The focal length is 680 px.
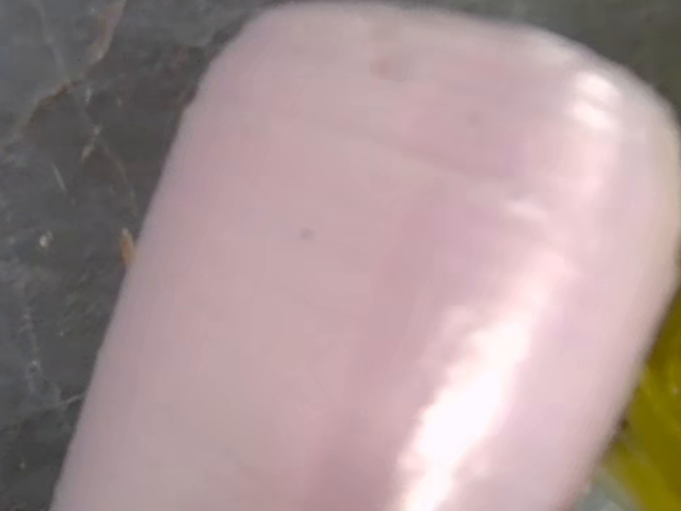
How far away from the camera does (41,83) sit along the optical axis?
0.084 m

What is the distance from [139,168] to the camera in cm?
9.0

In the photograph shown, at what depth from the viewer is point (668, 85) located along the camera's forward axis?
11.2 centimetres

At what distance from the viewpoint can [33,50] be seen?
0.083 m

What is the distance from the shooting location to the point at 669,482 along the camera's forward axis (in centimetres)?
10.4

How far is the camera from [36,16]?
0.271 feet

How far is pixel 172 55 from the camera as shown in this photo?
8.9cm

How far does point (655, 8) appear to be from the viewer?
11.0 centimetres

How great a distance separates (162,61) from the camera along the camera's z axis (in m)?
0.089
